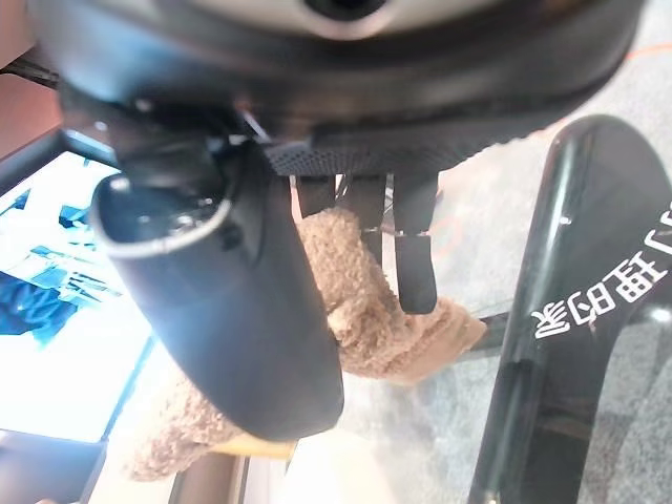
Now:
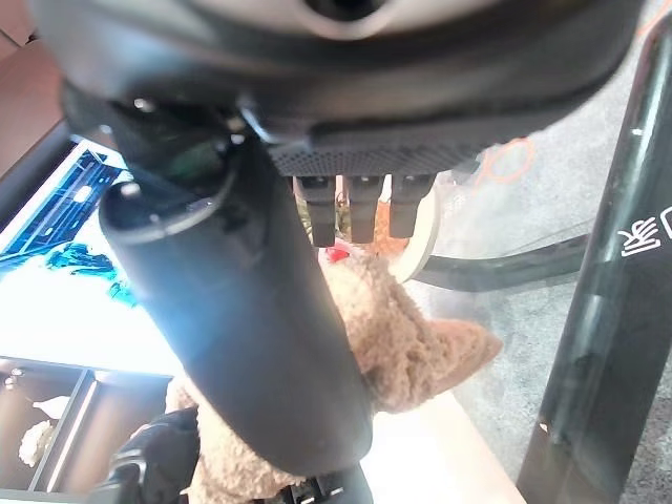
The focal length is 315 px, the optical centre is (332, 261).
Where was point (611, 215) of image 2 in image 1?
[527, 296]
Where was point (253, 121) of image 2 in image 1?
on the gripper
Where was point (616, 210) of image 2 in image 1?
[531, 292]
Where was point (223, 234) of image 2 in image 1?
moved
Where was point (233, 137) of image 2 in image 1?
on the gripper
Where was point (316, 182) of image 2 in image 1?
on the gripper
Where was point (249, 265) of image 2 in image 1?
moved
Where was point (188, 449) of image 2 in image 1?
out of view
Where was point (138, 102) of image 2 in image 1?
on the gripper
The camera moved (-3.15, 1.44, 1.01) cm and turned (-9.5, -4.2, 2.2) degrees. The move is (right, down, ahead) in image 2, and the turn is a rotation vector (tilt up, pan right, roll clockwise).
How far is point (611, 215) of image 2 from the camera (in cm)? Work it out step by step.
Match in image 1: (527, 296)
Lens distortion: small
Corrected for the turn = (527, 296) rotated by (9.5, 4.2, -2.2) degrees = (560, 236)
Parallax in x = 560 − 611 = -51 px
Pixels from centre = 560 − 332 = 228 px
Depth = (focal length × move right − pixels from centre × move ahead) / parallax = (315 × (-3.15) − 228 × 1.01) / (-51) = (-992.25 − 230.28) / (-51) = -1222.53 / (-51) = 24.0 cm
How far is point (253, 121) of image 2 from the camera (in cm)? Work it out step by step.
Match in image 1: it moves with the camera, so can't triangulate
Depth by eye ≈ 5.2 cm
